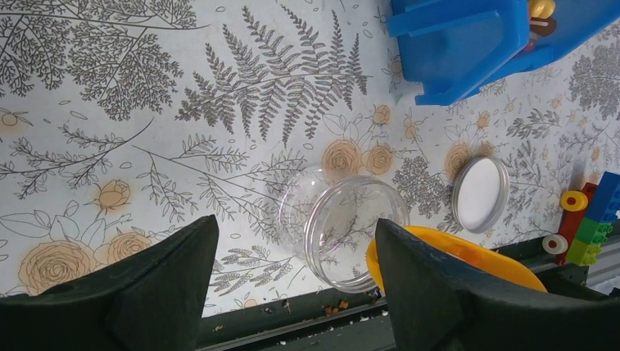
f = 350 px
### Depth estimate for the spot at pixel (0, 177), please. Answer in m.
0.191 metres

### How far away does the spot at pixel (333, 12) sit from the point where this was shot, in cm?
27.5 centimetres

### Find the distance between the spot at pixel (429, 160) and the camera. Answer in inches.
13.9 inches

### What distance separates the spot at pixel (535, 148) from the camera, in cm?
43.7 centimetres

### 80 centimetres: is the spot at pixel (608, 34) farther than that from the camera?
no

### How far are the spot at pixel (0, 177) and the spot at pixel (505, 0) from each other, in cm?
30.6 centimetres

